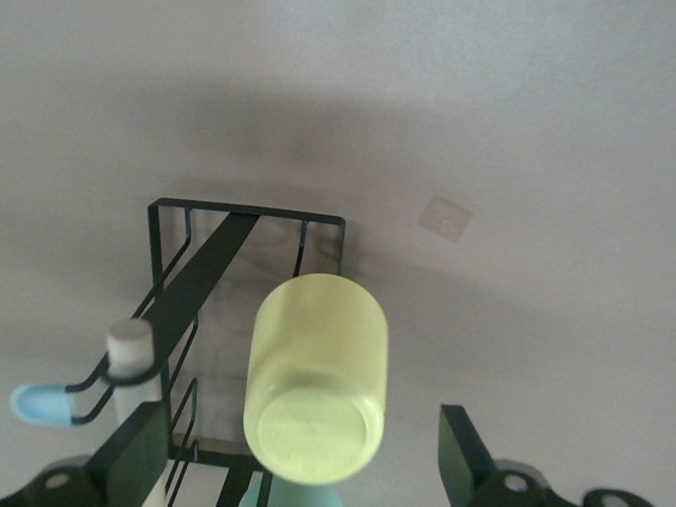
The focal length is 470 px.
(1) From the wrist cam's point of view, where is the yellow cup at (319, 381) relative to the gripper's aim, horizontally and vertically?
Solution: 3 mm to the right, then 4 mm up.
(2) remaining TCP advance to the yellow cup at (319, 381)?
Solution: 21 mm.
